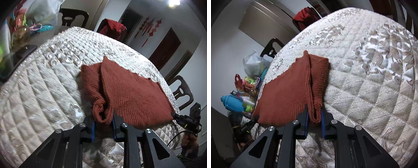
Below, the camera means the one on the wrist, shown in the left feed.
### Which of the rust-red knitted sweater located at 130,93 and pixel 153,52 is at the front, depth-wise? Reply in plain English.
Between the rust-red knitted sweater located at 130,93 and pixel 153,52, the one more in the foreground is the rust-red knitted sweater located at 130,93.

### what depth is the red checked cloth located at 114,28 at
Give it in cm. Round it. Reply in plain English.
Along the camera's viewing axis, the red checked cloth located at 114,28 is 83 cm out.

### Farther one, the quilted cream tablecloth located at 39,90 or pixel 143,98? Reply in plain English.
Comparing pixel 143,98 and the quilted cream tablecloth located at 39,90, the more distant object is pixel 143,98.

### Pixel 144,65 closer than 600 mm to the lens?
yes

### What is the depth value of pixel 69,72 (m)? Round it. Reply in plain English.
Pixel 69,72 sits 0.17 m from the camera.

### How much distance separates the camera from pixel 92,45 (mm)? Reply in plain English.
From the lens, pixel 92,45 is about 320 mm away.

